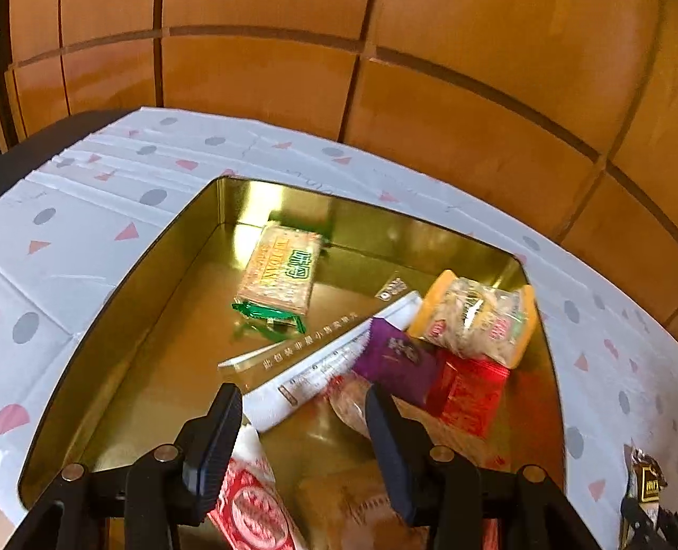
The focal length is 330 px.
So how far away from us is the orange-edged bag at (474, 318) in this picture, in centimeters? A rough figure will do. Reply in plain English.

The distance from the camera to the orange-edged bag at (474, 318) is 23 centimeters.

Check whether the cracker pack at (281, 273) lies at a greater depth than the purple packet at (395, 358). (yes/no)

Yes

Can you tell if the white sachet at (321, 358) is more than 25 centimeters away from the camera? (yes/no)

No

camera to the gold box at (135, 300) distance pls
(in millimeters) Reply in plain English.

The z-distance from the camera to the gold box at (135, 300) is 172 millimeters.

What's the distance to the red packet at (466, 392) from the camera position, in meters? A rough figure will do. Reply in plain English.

Looking through the camera, the red packet at (466, 392) is about 0.20 meters away.

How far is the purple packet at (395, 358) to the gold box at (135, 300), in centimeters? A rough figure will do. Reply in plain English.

In the real scene, the purple packet at (395, 358) and the gold box at (135, 300) are separated by 16 centimeters, point to point.

